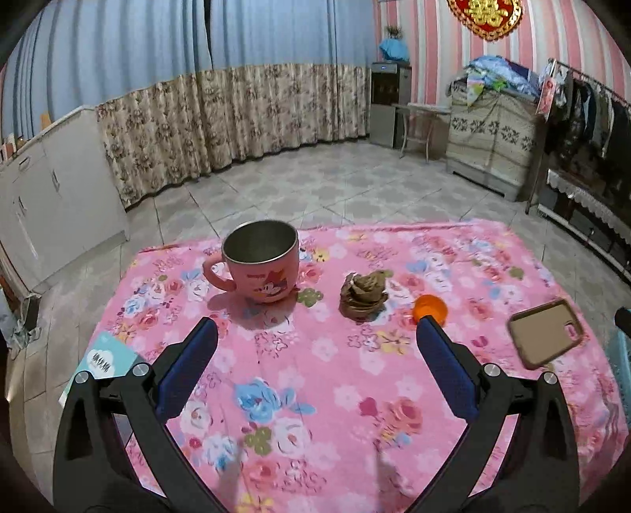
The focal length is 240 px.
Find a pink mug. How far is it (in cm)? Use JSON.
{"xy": [260, 268], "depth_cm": 21.7}
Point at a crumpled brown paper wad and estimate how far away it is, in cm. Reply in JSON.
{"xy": [363, 294], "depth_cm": 23.4}
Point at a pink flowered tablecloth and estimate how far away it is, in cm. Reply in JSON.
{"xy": [316, 395], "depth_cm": 18.2}
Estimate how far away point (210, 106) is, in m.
1.62
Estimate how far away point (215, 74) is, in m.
1.50
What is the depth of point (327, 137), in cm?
253.4
